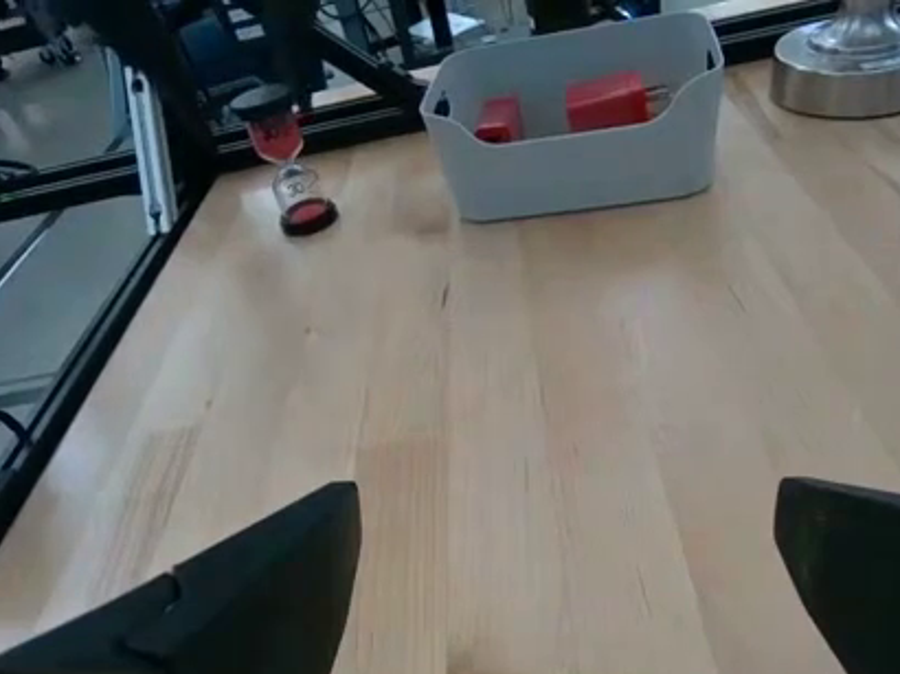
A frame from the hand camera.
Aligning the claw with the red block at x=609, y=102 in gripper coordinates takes 5.5 cm to the right and 7.1 cm up.
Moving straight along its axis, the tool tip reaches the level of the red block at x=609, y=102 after 42.2 cm.
